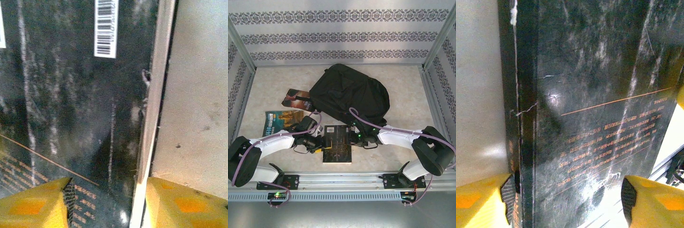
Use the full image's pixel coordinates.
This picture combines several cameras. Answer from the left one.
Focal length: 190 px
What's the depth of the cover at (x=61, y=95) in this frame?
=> 0.093 metres
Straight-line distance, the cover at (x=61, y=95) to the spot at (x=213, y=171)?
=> 0.079 metres
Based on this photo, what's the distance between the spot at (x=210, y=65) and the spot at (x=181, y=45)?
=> 0.014 metres
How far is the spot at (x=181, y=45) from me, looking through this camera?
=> 0.076 metres
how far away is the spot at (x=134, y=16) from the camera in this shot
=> 0.068 metres
